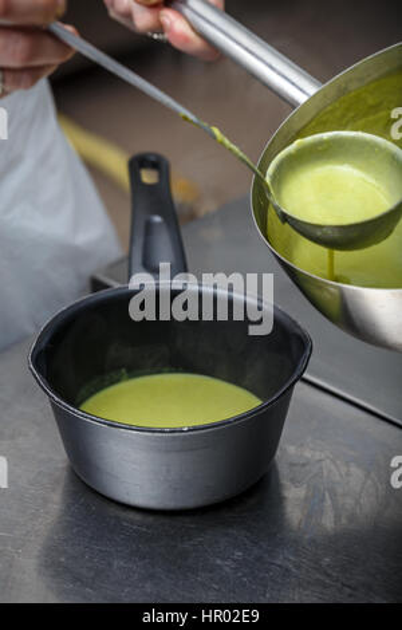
distance from camera to the black pot handle at (153,219)? Answer in a sentence.
=> It's about 84.1cm away.
depth from camera for the spot at (11,107)
Tell me briefly.
=> Approximately 96.6cm.
how far away is the spot at (82,519) from the camera in this shot
Tell me briefly.
=> Estimated at 71.6cm.
Determine whether the spot at (7,188) is positioned at a distance of less than 49cm from the camera. Return a boolean.
=> False
